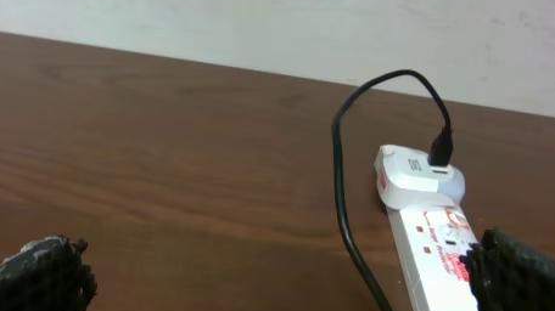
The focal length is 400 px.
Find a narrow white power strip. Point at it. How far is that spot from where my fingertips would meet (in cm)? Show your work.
Where the fingertips would meet: pixel (267, 273), depth: about 9.5 cm
Narrow white power strip: pixel (421, 190), depth: about 34.1 cm
Forward = object depth - fingertip depth = 34.1 - 9.5 = 24.6 cm
Right of the fingertips: about 13.3 cm
Down from the fingertips: about 1.9 cm
Distance = sqrt(forward^2 + right^2 + down^2) = sqrt(24.6^2 + 13.3^2 + 1.9^2) = 28.0 cm
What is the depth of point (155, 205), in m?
0.344
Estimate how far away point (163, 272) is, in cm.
28.8
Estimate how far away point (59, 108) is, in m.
0.459
